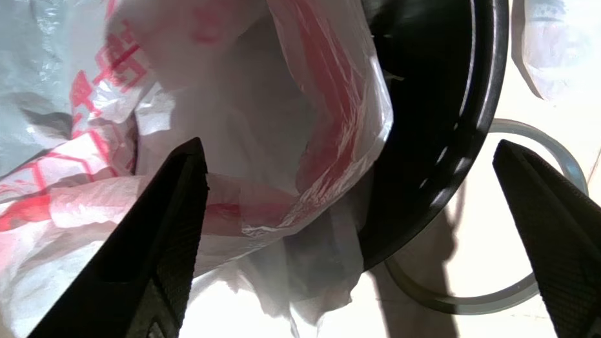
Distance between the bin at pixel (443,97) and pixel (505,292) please 40.6 centimetres
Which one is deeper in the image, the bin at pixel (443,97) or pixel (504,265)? pixel (504,265)
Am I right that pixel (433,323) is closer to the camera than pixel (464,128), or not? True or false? false
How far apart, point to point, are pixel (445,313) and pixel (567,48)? 34.3 centimetres
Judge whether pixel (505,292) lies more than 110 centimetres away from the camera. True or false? false
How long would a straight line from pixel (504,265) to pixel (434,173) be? 36.3 centimetres
